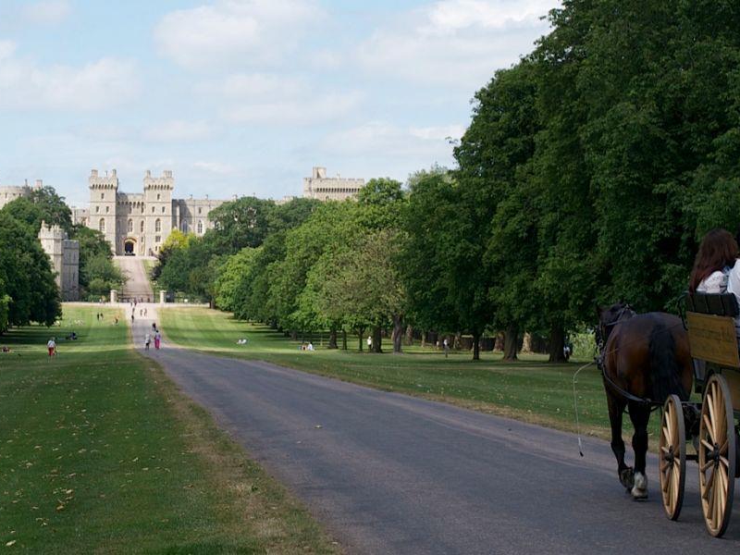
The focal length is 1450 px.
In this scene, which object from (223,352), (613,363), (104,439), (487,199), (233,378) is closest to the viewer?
(613,363)

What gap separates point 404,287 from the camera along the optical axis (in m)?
79.7

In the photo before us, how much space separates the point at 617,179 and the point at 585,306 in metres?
9.18

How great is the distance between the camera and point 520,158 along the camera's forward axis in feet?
199

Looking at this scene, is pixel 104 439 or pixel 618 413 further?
pixel 104 439

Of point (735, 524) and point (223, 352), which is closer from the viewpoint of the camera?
point (735, 524)

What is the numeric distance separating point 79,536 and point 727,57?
33048 mm

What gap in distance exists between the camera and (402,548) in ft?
34.8

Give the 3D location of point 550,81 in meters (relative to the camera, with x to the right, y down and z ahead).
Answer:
(6.30, -6.85, 51.62)

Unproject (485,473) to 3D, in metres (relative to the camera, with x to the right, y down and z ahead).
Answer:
(1.19, 2.04, 15.32)

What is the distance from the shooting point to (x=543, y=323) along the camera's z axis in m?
57.2

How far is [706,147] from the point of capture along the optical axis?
43.0 m

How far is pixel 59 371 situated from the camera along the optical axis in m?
47.9

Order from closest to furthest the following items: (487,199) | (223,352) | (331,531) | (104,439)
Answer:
(331,531) < (104,439) < (487,199) < (223,352)

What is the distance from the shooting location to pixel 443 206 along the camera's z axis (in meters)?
64.3

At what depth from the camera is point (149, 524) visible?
39.6 ft

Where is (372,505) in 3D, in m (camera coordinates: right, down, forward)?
(0.02, 2.02, 12.92)

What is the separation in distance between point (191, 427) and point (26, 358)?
164 feet

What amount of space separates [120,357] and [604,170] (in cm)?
2953

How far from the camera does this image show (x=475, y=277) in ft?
207

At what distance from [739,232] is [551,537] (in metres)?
3.00

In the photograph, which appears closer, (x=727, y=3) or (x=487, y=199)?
(x=727, y=3)

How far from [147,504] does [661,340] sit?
4898 mm
